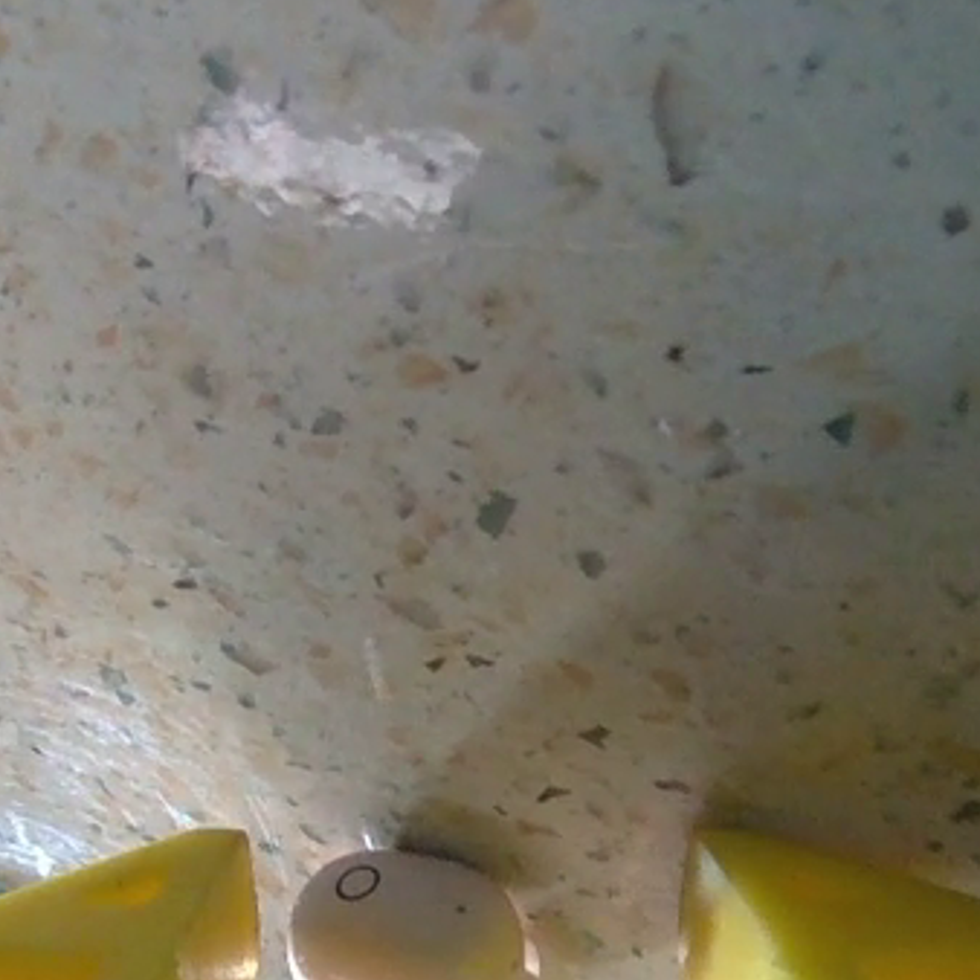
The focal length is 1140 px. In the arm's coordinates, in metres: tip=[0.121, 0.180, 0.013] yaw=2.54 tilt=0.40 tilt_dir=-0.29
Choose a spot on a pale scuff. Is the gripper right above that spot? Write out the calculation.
Pale scuff: at (331, 166)
Going straight down, the gripper lands at: (494, 827)
Gap right in the picture: about -0.010 m
Gap up in the picture: about 0.057 m
Picture right, in the arm's axes = (cos(yaw), sin(yaw)) = (cos(2.54), sin(2.54)) = (-0.824, 0.566)
Picture up, in the arm's axes = (-sin(yaw), cos(yaw)) = (-0.566, -0.824)
Move = gap right * picture right + gap up * picture up = -0.010 * (-0.824, 0.566) + 0.057 * (-0.566, -0.824) = (-0.024, -0.053) m
Goal = tip + move = (0.121, 0.180) + (-0.024, -0.053) = (0.097, 0.127) m
Length of the move = sqrt((-0.024)^2 + (-0.053)^2) = 0.058 m
Lined up (within 0.02 m)? 0.058 >= 0.02, so no
